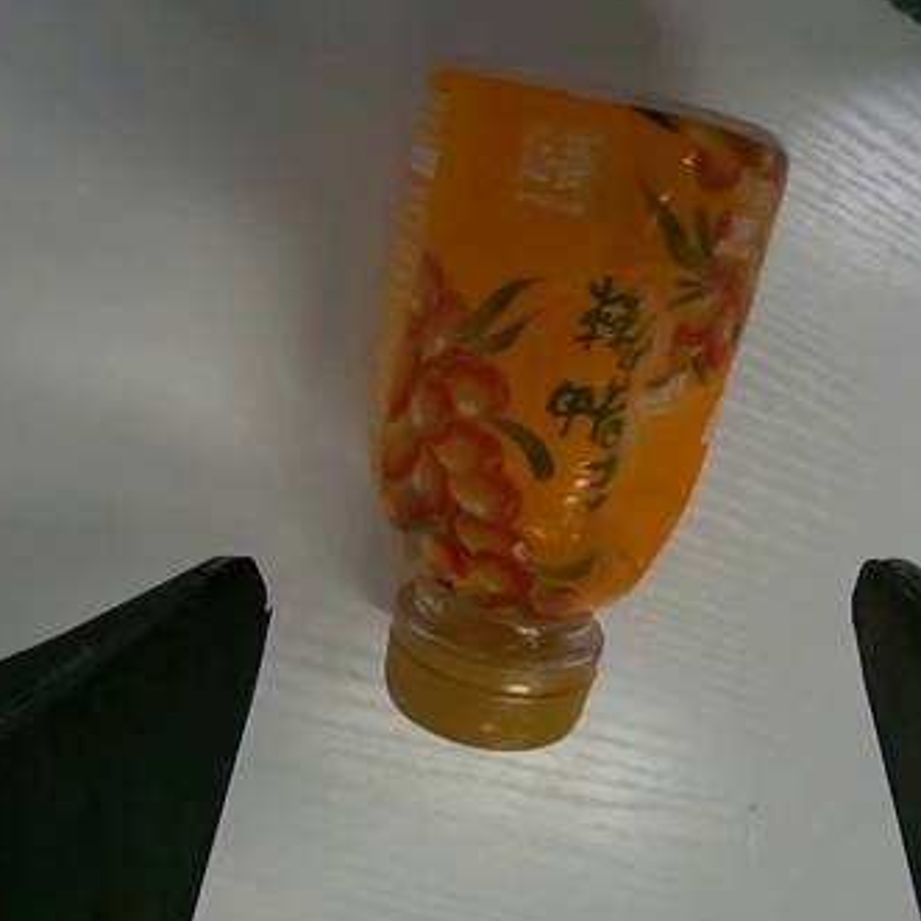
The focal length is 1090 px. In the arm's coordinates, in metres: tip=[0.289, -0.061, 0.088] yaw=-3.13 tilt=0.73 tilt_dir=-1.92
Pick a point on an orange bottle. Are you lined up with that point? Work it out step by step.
Orange bottle: at (580, 237)
Spot straight below the gripper: (516, 535)
Offset right in the picture: about 0.009 m
Offset up in the picture: about 0.045 m
Picture right, in the arm's axes = (cos(yaw), sin(yaw)) = (cos(-3.13), sin(-3.13)) = (-1.000, -0.012)
Picture up, in the arm's axes = (-sin(yaw), cos(yaw)) = (0.012, -1.000)
Move = offset right * picture right + offset up * picture up = 0.009 * (-1.000, -0.012) + 0.045 * (0.012, -1.000) = (-0.008, -0.045) m
Goal = tip + move = (0.289, -0.061) + (-0.008, -0.045) = (0.281, -0.106) m
Distance to move = sqrt((-0.008)^2 + (-0.045)^2) = 0.046 m
Lined up (within 0.02 m)? 0.046 >= 0.02, so no
